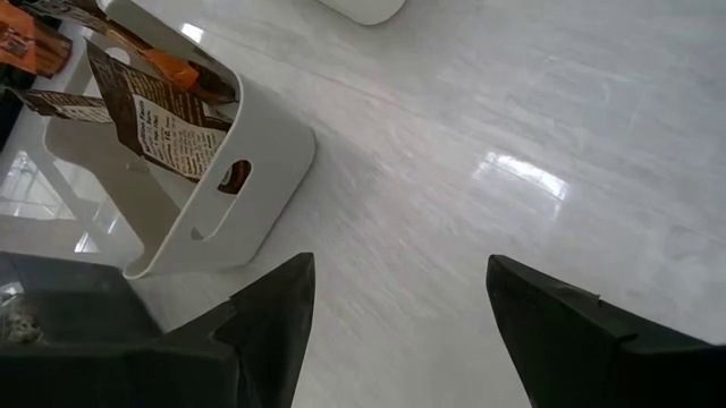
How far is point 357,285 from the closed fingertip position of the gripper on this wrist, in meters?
0.13

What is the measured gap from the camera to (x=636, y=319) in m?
0.07

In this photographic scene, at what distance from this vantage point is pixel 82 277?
31.4cm

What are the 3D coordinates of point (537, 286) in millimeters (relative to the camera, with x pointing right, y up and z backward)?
(38, -18, -82)

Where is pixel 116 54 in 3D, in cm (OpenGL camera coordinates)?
(-20.8, 12.5, -29.9)

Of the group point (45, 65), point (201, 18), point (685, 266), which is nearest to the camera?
point (685, 266)

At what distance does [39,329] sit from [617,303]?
0.34m

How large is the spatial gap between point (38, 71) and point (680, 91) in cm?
68.4

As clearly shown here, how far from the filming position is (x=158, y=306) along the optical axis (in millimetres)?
323

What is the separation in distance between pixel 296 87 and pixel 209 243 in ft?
0.46

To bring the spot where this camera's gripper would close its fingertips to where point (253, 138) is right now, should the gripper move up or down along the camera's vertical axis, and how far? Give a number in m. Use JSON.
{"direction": "up", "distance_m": 0.057}

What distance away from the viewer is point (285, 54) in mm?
303

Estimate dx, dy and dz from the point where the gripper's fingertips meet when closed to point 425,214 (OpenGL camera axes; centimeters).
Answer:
(2.4, 1.3, -11.5)

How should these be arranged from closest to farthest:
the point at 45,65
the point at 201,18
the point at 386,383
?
the point at 386,383
the point at 201,18
the point at 45,65

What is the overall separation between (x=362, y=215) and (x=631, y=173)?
15.0 centimetres

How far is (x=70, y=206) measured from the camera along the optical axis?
42.4cm

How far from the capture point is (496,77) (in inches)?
8.60

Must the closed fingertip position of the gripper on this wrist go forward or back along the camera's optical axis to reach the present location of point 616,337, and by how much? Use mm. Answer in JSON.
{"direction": "back", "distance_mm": 49}

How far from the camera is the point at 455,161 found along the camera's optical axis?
0.22 m

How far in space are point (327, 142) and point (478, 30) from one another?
0.12 meters

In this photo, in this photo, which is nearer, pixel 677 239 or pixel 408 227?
pixel 677 239

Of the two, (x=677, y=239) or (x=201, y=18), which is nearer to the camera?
(x=677, y=239)

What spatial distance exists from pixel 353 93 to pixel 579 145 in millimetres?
150

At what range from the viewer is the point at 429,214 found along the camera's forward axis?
0.730ft

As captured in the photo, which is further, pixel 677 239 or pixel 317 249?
pixel 317 249

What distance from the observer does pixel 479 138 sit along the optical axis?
217mm

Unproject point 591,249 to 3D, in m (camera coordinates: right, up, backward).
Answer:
(0.111, -0.022, -0.181)
